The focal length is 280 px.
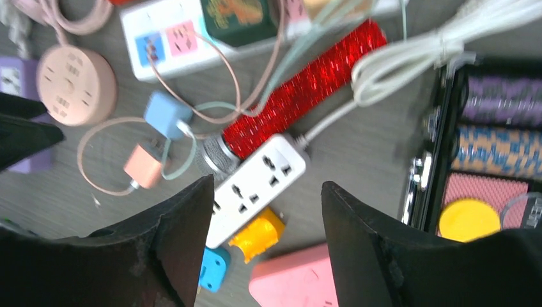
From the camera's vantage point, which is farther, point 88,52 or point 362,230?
point 88,52

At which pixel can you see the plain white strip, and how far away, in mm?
[255, 182], 303 mm

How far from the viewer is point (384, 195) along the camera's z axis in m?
0.300

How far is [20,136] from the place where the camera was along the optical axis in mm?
213

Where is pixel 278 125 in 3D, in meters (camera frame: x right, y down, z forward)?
(0.006, -0.030, 0.285)

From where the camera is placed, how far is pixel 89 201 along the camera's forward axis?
40.7cm

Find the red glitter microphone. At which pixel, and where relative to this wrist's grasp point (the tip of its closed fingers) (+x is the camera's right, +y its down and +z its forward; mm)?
(300, 90), offset (31, -80, 124)

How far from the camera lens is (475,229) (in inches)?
10.02

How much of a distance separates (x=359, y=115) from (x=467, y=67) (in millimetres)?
101

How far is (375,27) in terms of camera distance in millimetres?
246

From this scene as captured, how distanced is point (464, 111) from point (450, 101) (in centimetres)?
1.4

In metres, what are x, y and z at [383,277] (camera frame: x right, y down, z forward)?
(0.027, 0.030, 0.067)

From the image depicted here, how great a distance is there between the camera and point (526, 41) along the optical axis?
249 mm

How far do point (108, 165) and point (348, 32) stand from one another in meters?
0.356

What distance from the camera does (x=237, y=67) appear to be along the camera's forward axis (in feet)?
1.053

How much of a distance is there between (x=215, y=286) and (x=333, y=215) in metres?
0.290

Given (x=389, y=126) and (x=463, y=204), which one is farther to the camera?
(x=389, y=126)

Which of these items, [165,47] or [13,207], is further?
[13,207]

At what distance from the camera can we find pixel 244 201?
1.014ft
